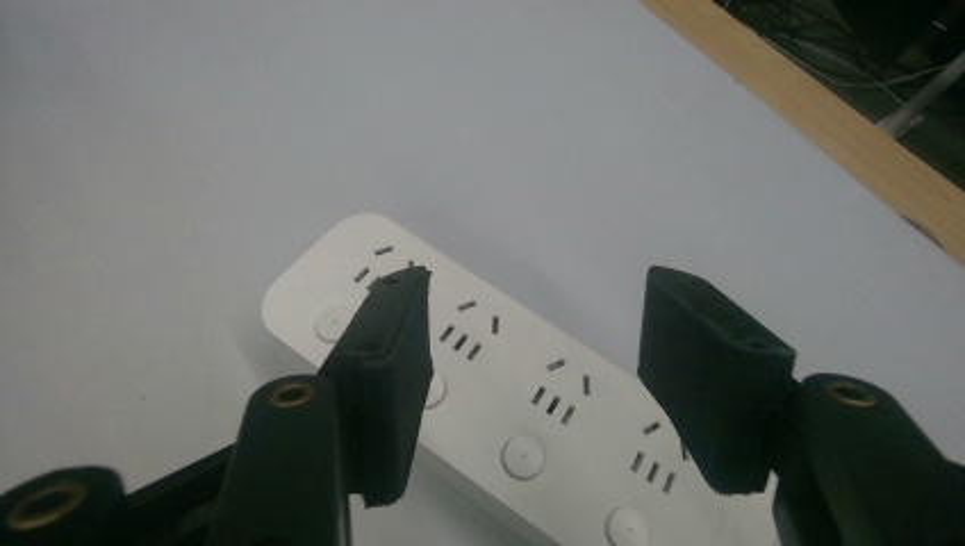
Prompt: I'm curious how wide the round button located at <524, 458> is.
Response: 1.4 cm

Prompt: how far the round button located at <524, 458> from the power strip located at <547, 437>
A. 1.2 cm
B. 2.2 cm
Response: A. 1.2 cm

